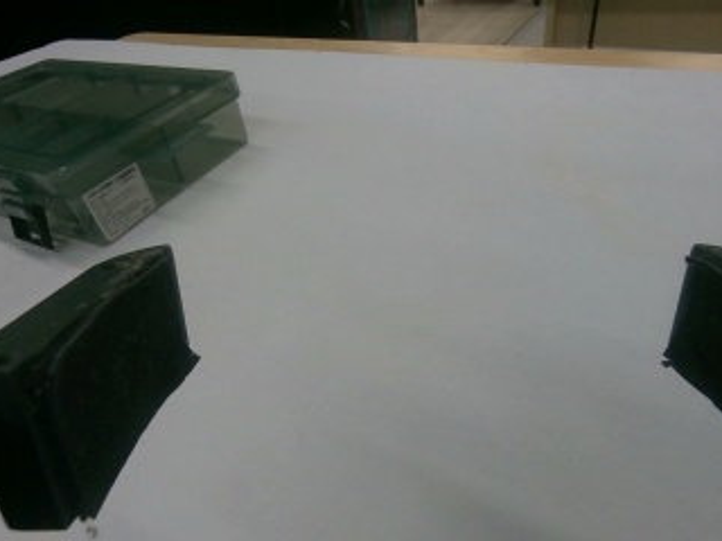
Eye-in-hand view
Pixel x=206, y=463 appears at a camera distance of 16.1 centimeters.
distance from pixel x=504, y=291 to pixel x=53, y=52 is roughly 66.5 centimeters
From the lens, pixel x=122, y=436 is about 7.3 centimeters away.
